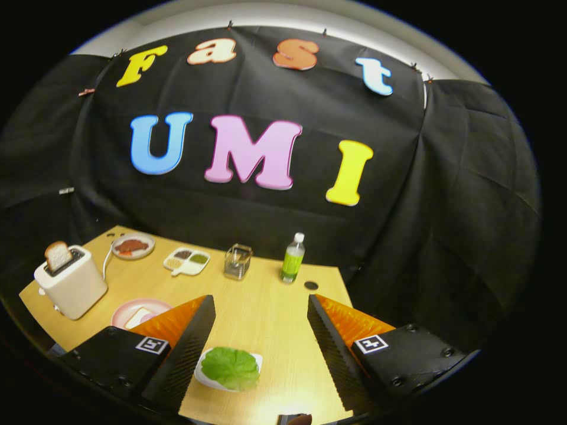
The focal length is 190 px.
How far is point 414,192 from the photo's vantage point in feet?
2.404

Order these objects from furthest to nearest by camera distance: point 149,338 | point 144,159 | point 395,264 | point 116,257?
point 395,264 → point 144,159 → point 116,257 → point 149,338

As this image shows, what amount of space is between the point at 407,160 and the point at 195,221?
101.5 cm

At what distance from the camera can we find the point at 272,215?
799 mm

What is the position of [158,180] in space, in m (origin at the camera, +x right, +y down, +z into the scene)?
(-0.548, -0.172, 0.720)

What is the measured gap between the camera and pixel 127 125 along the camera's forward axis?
0.599 metres

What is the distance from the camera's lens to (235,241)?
2.759ft

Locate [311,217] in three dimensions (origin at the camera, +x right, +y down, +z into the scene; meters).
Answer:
(0.118, 0.023, 0.807)

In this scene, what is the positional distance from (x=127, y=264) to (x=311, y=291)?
27.65 inches

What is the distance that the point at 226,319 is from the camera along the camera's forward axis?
43.6cm

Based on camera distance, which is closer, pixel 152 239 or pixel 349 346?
pixel 349 346

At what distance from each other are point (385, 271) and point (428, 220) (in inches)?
14.28

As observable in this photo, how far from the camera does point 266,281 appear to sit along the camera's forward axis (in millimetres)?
646

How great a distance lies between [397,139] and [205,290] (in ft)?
3.299

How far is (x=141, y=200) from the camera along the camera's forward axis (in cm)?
75.1

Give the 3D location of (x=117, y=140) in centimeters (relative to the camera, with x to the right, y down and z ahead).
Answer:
(-79.6, -42.5, 62.1)

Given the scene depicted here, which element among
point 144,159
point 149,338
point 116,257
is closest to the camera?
point 149,338

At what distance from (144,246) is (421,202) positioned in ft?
4.072

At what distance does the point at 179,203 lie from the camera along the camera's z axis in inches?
30.16

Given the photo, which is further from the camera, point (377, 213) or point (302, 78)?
point (377, 213)

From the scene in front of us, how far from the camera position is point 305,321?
18.62 inches

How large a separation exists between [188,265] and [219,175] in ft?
1.368

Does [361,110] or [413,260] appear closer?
[361,110]
